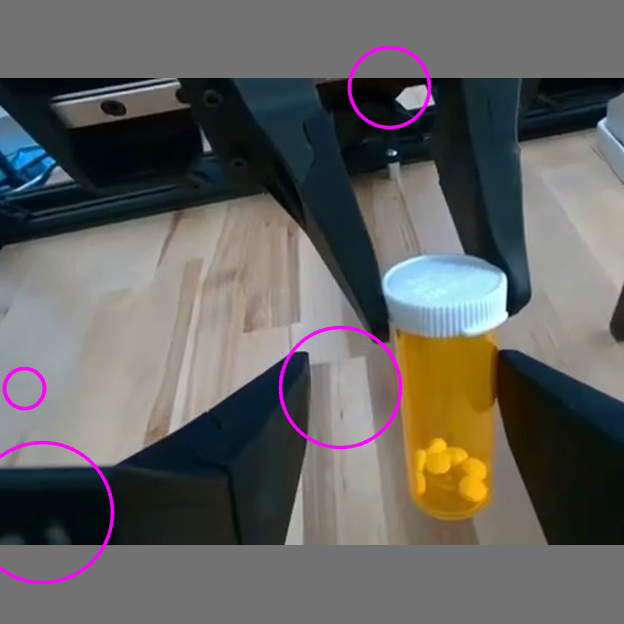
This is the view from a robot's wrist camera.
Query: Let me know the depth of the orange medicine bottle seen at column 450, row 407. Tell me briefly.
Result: The camera is 4 inches from the orange medicine bottle seen at column 450, row 407.
